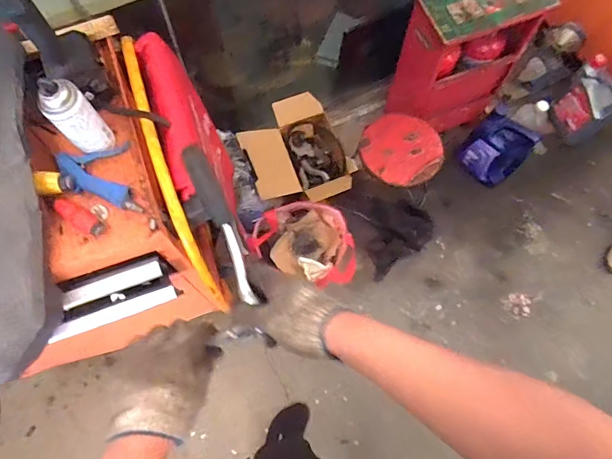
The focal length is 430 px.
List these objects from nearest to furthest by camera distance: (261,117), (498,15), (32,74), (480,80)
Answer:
(32,74) < (498,15) < (480,80) < (261,117)

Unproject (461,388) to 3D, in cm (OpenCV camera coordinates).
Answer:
(13.7, 14.0, 38.6)

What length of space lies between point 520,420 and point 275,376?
1299 mm

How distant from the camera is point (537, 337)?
170.2 cm

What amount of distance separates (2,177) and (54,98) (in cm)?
14.6

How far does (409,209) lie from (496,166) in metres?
0.41

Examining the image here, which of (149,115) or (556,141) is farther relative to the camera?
(556,141)

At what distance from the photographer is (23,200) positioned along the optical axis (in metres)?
0.60

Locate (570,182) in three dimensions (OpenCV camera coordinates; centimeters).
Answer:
(111.4, -19.9, 188.5)

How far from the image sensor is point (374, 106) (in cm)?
185.7

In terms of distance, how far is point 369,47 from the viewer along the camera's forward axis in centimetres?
165.0

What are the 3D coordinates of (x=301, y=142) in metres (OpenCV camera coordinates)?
(-0.022, -0.342, 1.669)

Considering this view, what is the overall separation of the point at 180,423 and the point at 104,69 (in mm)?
595

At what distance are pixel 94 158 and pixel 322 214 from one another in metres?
0.83

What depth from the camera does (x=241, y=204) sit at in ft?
4.80

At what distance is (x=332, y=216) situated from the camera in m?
1.43

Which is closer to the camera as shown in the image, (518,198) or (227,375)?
(227,375)

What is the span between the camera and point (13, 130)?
23.74 inches

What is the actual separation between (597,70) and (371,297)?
1.21 metres

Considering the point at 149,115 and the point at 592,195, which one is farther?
the point at 592,195

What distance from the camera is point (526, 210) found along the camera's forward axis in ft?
6.16

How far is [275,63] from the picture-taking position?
184.6cm

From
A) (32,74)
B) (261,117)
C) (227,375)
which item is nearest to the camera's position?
(32,74)
